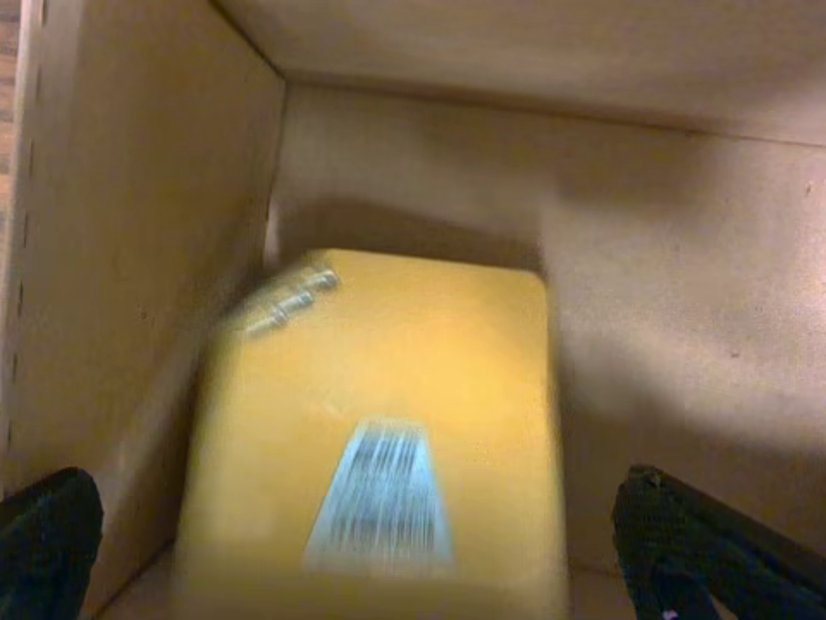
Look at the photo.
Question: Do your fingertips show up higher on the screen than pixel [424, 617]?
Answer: Yes

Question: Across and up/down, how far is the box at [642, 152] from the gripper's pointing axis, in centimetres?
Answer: 8.2 centimetres right, 4.6 centimetres up

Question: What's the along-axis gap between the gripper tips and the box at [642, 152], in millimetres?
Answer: About 88 millimetres

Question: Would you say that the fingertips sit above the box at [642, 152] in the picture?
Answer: No

